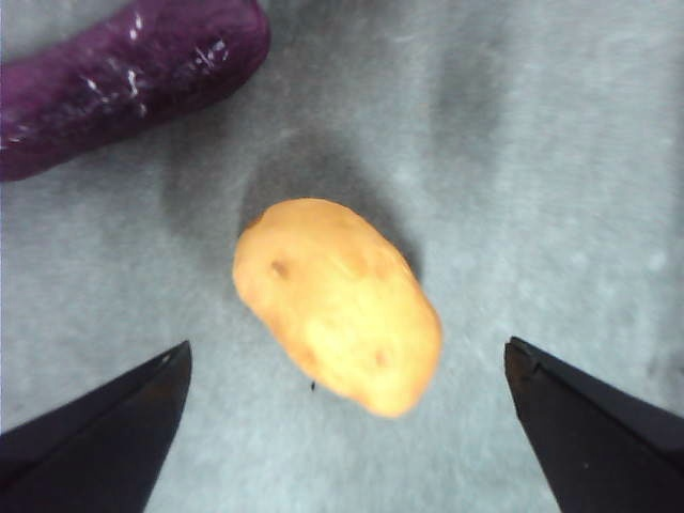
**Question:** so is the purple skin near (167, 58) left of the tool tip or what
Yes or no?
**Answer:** yes

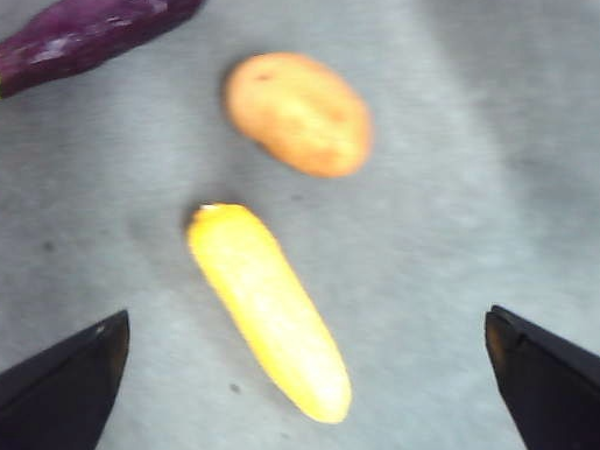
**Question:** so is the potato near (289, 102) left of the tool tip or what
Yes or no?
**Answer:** yes

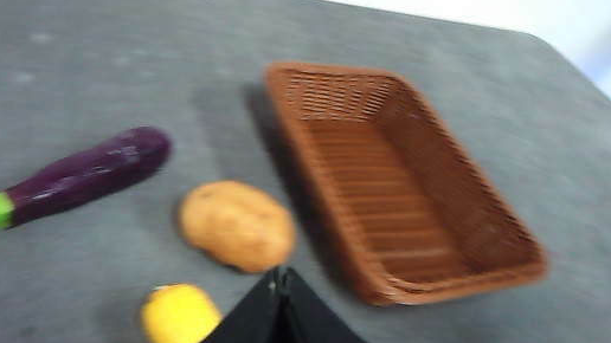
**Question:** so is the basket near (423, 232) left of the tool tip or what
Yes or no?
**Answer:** no

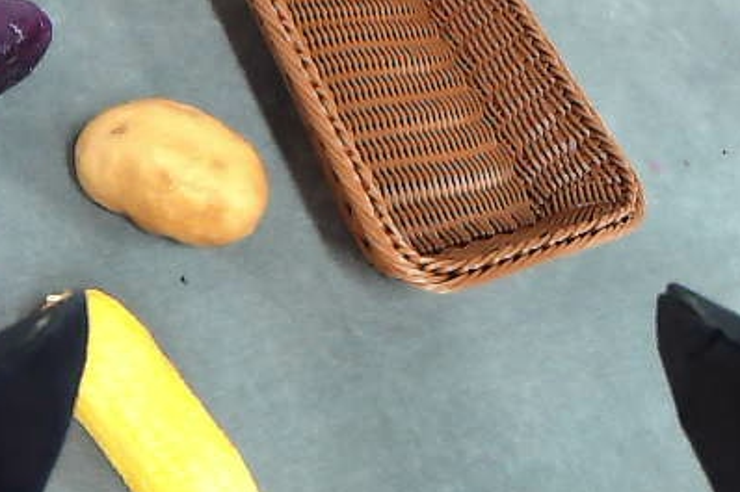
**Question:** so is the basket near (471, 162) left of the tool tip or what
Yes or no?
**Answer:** no

